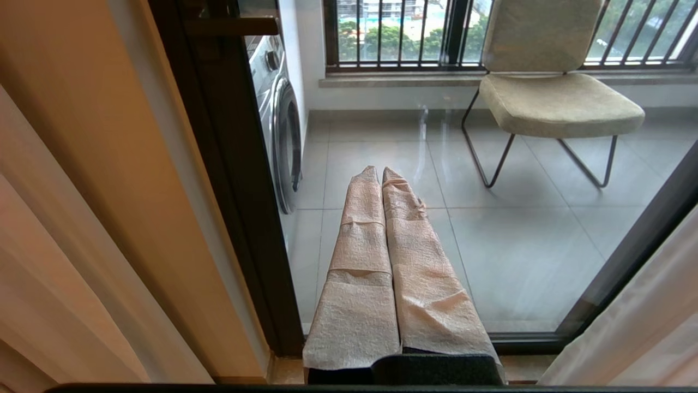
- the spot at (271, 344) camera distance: 106 cm.
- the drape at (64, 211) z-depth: 51 cm.
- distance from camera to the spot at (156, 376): 76 cm.
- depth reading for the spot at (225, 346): 90 cm.
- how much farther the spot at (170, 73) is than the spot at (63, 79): 7 cm.
